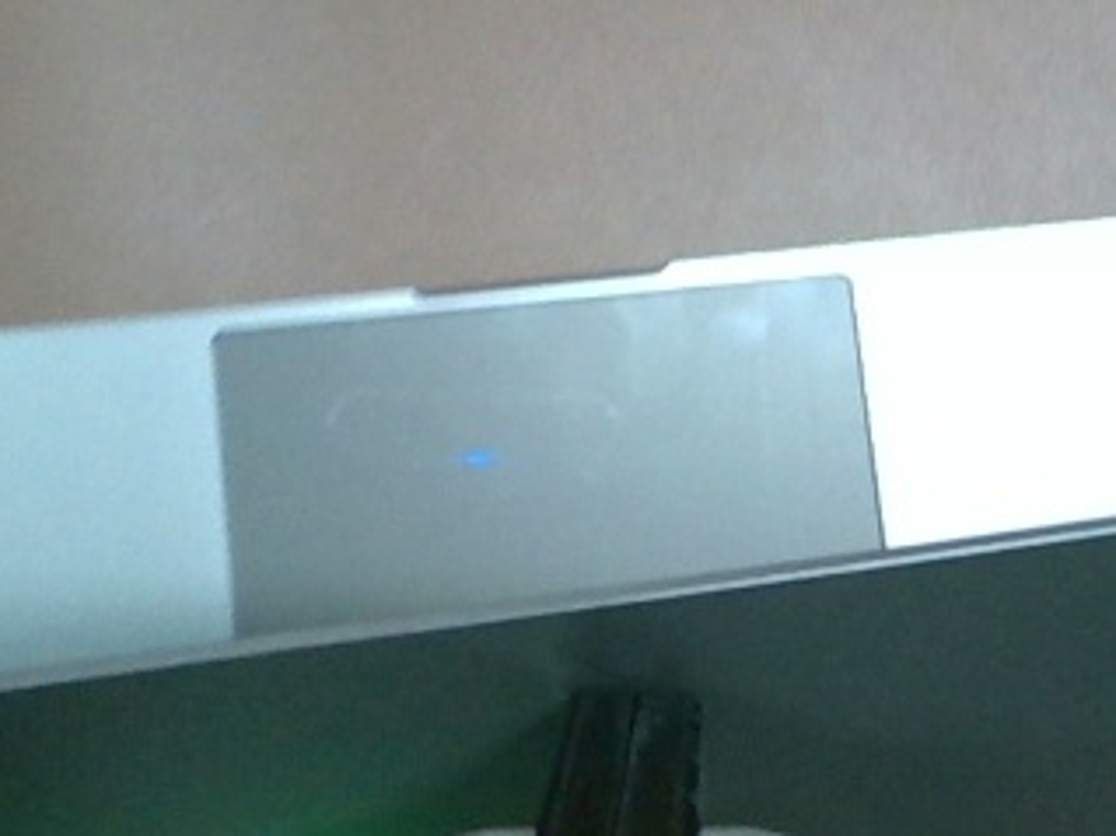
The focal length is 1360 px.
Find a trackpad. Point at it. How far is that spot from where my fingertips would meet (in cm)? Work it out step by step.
Where the fingertips would meet: pixel (636, 779), depth ≈ 16.4 cm
Trackpad: pixel (540, 463), depth ≈ 28.3 cm
Forward = object depth − fingertip depth = 28.3 − 16.4 = 11.9 cm
Right of the fingertips ≈ -2.7 cm
Down from the fingertips ≈ -2.1 cm
Total distance = √(forward² + right² + down²) = √(11.9² + (-2.7)² + (-2.1)²) = 12.4 cm
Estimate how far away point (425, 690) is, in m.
0.161
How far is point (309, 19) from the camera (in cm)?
29.3
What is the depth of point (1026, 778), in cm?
18.2
